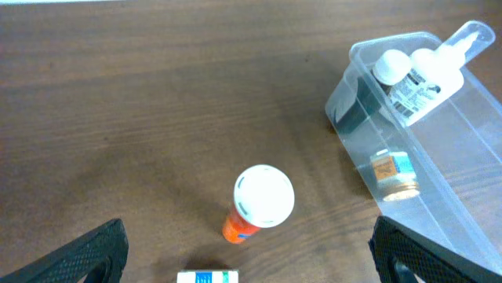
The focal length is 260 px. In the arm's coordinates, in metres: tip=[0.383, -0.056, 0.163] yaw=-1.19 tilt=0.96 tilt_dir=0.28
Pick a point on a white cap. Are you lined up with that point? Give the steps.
White cap: pixel (263, 193)
Where the gripper would land, going straight down: (224, 262)
Offset right in the picture ≈ 0.013 m
Offset up in the picture ≈ 0.027 m
Picture right, in the arm's axes = (cos(yaw), sin(yaw)) = (cos(-1.19), sin(-1.19)) = (0.372, -0.928)
Picture up, in the arm's axes = (-sin(yaw), cos(yaw)) = (0.928, 0.372)
Move = offset right * picture right + offset up * picture up = 0.013 * (0.372, -0.928) + 0.027 * (0.928, 0.372) = (0.030, -0.002) m
Target = tip + move = (0.383, -0.056) + (0.030, -0.002) = (0.413, -0.058) m
Length of the move = sqrt(0.030^2 + (-0.002)^2) = 0.030 m
Lined up (within 0.02 m)? 0.030 >= 0.02, so no
